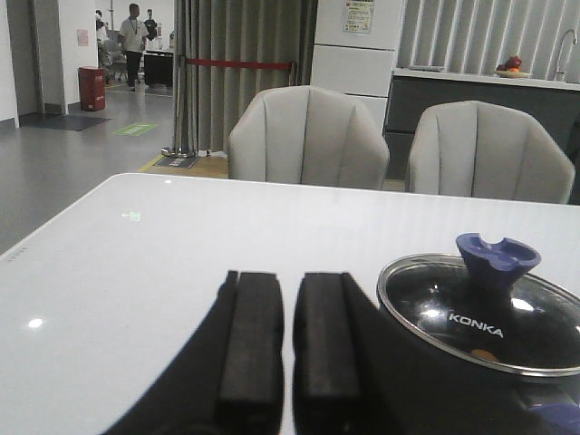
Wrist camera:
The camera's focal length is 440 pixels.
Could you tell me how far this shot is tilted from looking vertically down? ~69 deg
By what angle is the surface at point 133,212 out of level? ~0 deg
